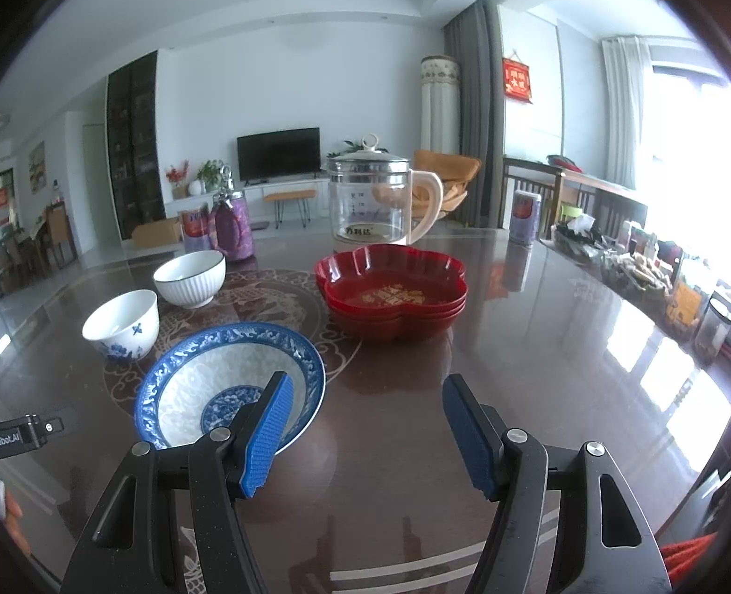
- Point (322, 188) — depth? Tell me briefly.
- The camera is separated from point (322, 188) by 272 cm.
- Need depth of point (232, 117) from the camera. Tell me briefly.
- The distance between the lens and point (232, 117) is 233 cm.
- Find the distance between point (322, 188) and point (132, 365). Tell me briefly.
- Between point (322, 188) and point (132, 365), the distance is 273 cm.
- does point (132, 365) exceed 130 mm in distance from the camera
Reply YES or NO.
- YES
